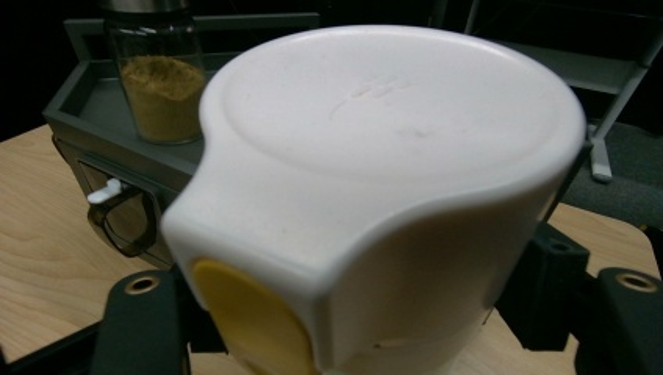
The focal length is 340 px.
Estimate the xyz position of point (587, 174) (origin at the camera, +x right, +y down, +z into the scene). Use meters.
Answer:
(1.183, -0.060, 1.558)

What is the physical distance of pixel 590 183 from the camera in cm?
151.0

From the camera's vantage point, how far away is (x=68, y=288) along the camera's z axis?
283mm

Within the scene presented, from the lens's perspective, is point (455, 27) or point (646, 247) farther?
point (455, 27)

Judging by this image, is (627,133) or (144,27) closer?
(144,27)

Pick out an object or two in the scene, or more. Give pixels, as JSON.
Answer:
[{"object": "tray", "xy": [86, 117]}]

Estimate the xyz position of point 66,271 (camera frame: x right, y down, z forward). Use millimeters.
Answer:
(-232, 74, 295)

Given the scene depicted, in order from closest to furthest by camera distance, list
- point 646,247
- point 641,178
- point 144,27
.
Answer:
point 144,27
point 646,247
point 641,178

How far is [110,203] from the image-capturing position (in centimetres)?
21.7

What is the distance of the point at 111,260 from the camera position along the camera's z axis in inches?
12.09

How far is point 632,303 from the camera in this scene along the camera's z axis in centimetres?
6.1

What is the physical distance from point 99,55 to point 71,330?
23.6 cm

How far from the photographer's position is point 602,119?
67.37 inches

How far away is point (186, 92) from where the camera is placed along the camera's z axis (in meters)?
0.250

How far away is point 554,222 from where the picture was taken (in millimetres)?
372

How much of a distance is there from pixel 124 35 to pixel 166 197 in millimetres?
110

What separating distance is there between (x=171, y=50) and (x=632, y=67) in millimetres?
2090

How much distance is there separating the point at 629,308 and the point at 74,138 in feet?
0.962
